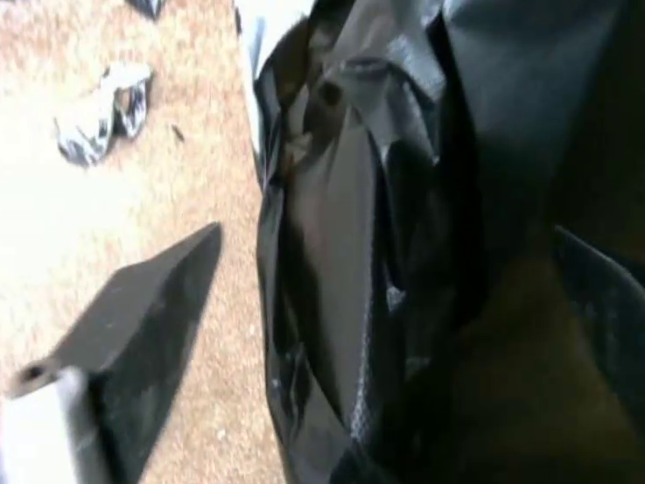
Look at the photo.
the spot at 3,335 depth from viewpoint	37.0 centimeters
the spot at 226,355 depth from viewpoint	35.9 centimeters
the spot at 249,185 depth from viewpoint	39.3 centimeters
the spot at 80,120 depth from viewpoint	40.7 centimeters
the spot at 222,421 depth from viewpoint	34.8 centimeters
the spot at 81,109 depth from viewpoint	40.9 centimeters
